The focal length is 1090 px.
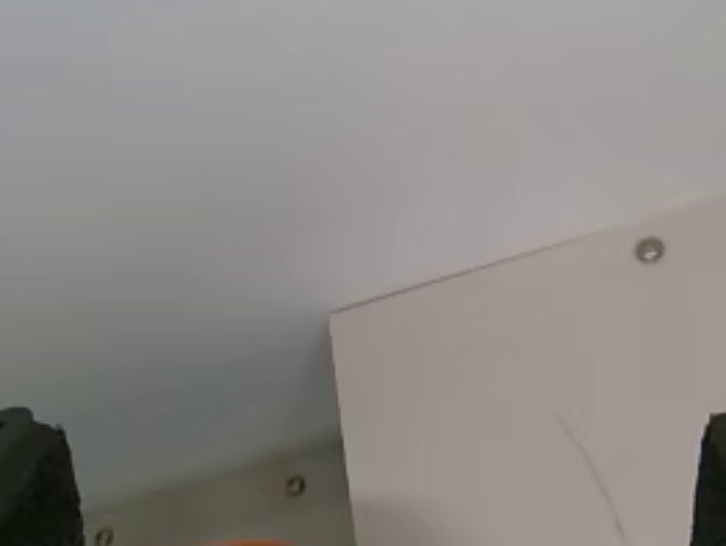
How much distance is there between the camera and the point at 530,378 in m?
0.520

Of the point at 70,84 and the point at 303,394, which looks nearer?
the point at 70,84

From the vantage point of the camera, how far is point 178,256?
532 millimetres

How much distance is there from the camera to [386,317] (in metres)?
0.568

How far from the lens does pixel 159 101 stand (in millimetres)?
458

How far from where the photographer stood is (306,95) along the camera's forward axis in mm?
462

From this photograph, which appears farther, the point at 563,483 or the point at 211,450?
the point at 211,450

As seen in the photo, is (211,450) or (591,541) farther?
(211,450)

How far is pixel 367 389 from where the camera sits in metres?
0.549

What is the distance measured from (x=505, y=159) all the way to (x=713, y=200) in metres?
0.115

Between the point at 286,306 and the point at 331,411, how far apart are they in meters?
0.107

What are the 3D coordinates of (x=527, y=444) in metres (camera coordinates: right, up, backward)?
(0.078, -0.081, -0.502)

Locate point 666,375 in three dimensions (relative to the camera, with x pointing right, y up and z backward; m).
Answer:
(0.142, -0.048, -0.495)

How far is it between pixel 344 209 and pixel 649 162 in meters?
0.147

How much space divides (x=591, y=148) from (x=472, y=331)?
0.362 ft

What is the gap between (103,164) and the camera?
48.3 cm

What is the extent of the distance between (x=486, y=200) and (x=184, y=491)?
0.291m

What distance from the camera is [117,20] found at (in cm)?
42.5

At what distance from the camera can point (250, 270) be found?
546 millimetres

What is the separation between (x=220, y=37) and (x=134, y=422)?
0.923 feet

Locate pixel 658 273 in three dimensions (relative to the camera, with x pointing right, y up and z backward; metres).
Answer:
(0.146, 0.000, -0.524)
